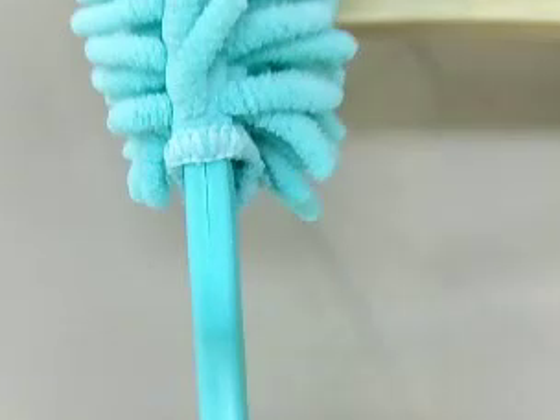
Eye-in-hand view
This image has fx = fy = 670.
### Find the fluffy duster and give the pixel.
(223, 11)

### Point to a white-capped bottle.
Not in view

